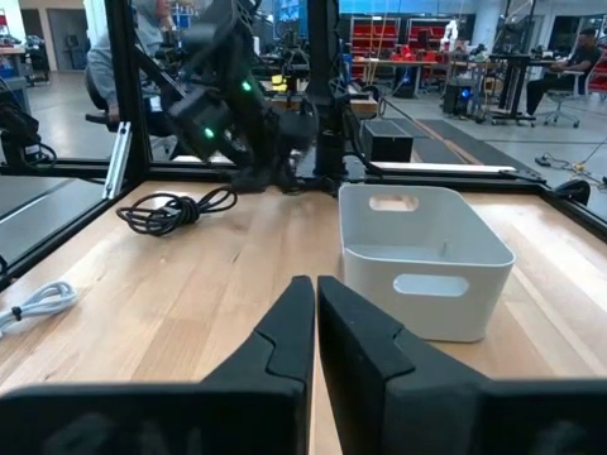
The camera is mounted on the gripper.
Q1. Which of the two, the spot at pixel (469, 188) or the spot at pixel (13, 215), is further from the camera?
A1. the spot at pixel (13, 215)

Q2. Estimate how far from the lens the spot at pixel (439, 42) is. A rough figure will do.
A2. 15 feet

Q3. Depth reading at the spot at pixel (122, 349)? A rough figure will do.
A3. 1 foot

Q4. Between the spot at pixel (474, 139) and the spot at pixel (339, 384), what's closest to the camera?
A4. the spot at pixel (339, 384)

Q5. What's the range from the camera to the spot at pixel (465, 23)? A rough figure will do.
A5. 15 feet

Q6. What is the Euclidean distance between the spot at pixel (465, 23) and the spot at pixel (122, 349)? A rough figure will do.
A6. 17 feet

